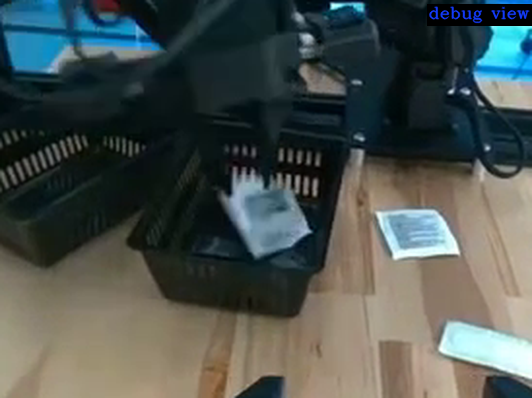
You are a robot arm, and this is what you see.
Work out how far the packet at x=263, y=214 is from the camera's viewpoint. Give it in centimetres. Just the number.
43.8
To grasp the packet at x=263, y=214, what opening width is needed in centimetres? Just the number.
5.0
